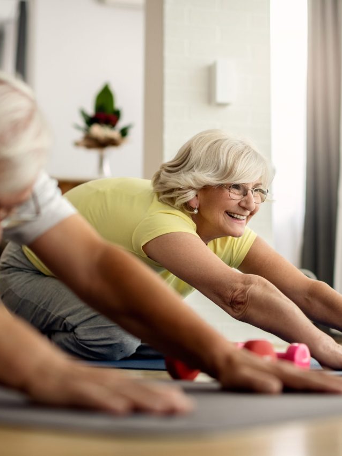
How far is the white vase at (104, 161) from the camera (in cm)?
554.1
